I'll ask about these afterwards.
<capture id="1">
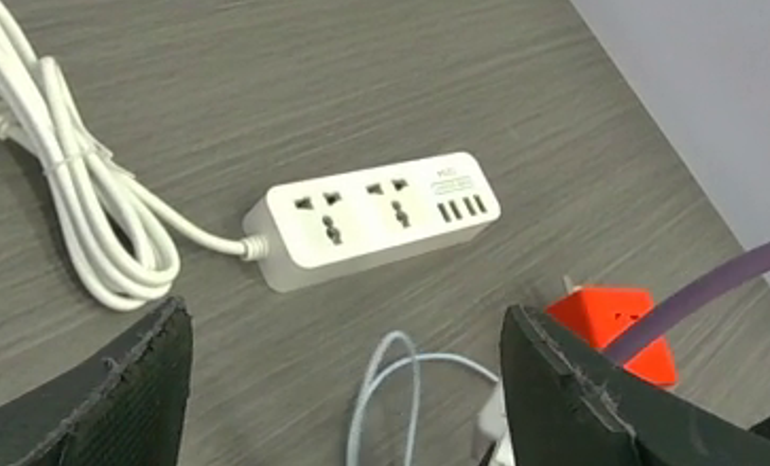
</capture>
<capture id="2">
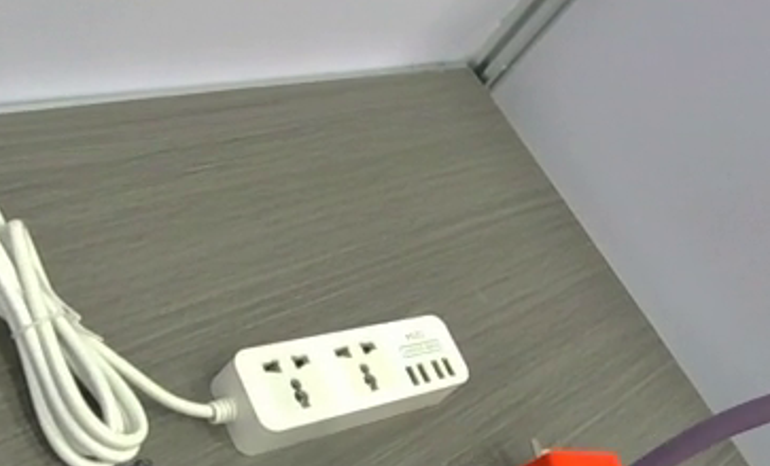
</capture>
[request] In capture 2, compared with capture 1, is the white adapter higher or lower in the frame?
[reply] lower
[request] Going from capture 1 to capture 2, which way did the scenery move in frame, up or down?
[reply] down
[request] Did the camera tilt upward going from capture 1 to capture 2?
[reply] yes
